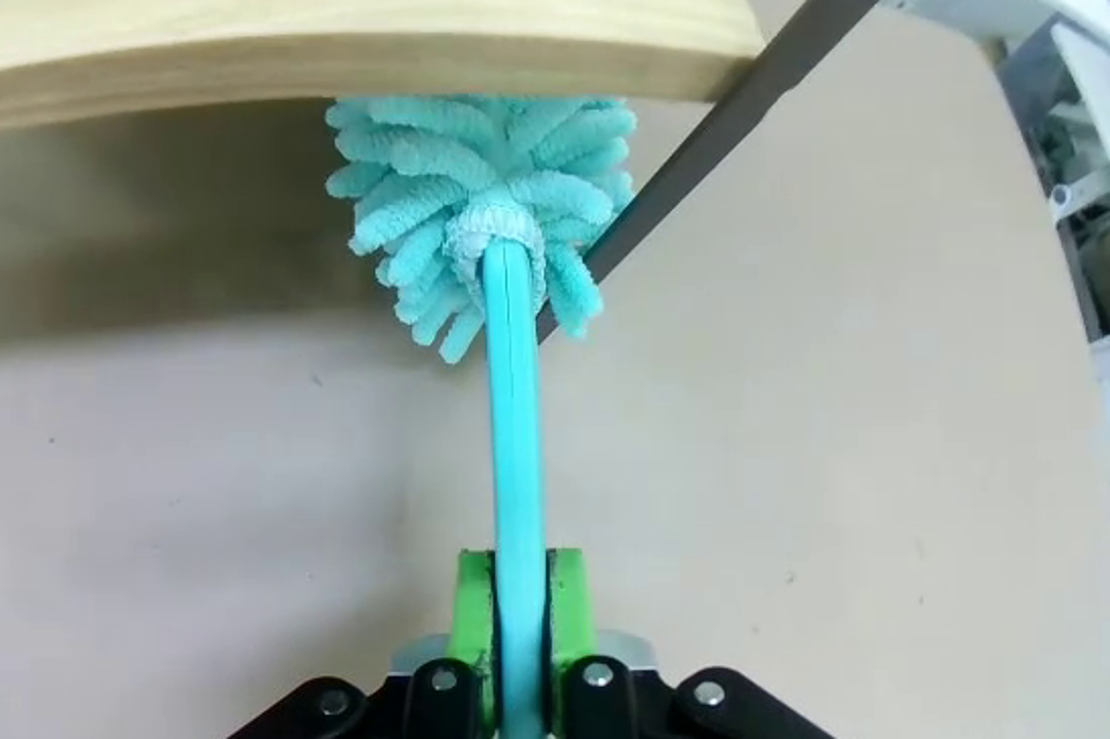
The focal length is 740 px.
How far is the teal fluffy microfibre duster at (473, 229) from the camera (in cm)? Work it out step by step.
True size ≈ 5.2 cm
Opposite edges: (356, 229), (603, 229)
Size in the image = 603 - 356 = 247 px
Depth = focal length × true size / size in the image = 740 × 5.2 / 247 = 15.6 cm
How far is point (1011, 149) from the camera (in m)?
0.310
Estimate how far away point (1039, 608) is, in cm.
25.3
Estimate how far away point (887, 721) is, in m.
0.234
